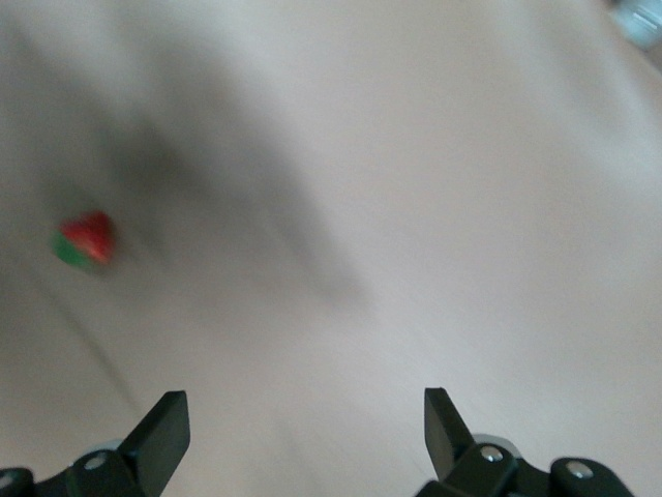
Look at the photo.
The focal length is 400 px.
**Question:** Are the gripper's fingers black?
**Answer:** Yes, they are.

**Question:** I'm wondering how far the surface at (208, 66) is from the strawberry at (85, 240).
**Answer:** 14.2 centimeters

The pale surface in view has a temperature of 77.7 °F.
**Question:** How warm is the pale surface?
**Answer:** The pale surface is at 77.7 °F.

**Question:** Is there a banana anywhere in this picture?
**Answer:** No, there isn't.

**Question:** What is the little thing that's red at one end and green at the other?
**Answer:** It looks like a strawberry, possibly a toy one.

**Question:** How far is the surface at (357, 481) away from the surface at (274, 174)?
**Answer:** 21.9 centimeters

